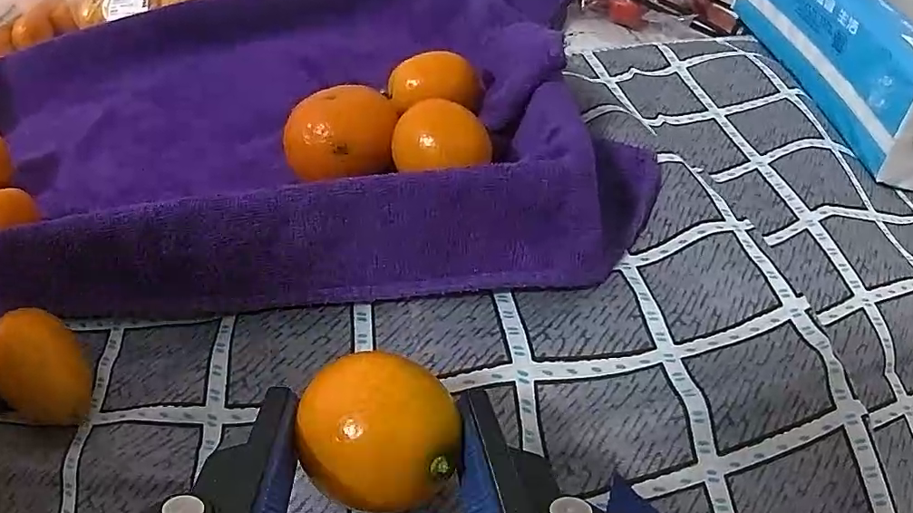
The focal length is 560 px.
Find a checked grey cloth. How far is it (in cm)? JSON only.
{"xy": [820, 372], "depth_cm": 11.3}
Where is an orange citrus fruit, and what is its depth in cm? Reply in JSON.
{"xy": [378, 432], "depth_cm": 9.8}
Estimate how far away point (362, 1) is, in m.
0.295
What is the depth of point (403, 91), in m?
0.208
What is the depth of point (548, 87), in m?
0.178
